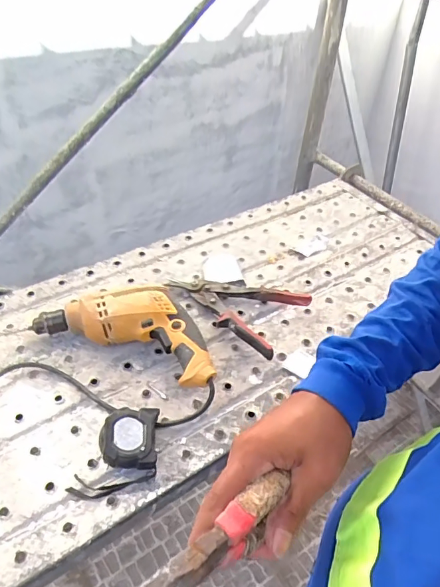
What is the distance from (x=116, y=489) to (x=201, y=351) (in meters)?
0.191

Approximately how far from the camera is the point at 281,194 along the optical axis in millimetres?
1399

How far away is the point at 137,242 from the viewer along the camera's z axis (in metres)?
1.159

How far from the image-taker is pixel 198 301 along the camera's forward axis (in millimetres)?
717

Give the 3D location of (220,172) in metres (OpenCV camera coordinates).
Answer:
(0.001, -0.327, 1.193)

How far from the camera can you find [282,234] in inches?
35.14

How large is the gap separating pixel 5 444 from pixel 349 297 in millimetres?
567

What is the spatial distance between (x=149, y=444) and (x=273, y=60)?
93.9cm

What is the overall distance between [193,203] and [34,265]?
1.444 feet

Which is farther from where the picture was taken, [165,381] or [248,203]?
[248,203]

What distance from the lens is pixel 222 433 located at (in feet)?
1.833

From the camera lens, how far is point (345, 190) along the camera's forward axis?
103.9 centimetres

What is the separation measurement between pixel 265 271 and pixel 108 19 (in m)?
0.951

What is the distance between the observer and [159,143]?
3.364 ft

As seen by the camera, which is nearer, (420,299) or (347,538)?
(347,538)

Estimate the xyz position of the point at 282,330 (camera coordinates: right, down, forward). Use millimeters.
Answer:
(100, 59, 697)

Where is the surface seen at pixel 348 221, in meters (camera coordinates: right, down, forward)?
(0.274, -0.152, 0.937)

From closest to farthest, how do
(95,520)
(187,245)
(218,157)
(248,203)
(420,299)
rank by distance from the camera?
(420,299) → (95,520) → (187,245) → (218,157) → (248,203)

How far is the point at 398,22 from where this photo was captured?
118.6cm

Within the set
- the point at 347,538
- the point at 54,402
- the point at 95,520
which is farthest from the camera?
the point at 54,402

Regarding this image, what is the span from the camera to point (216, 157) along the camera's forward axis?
114.9 centimetres

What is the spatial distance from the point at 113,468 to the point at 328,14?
98.7cm
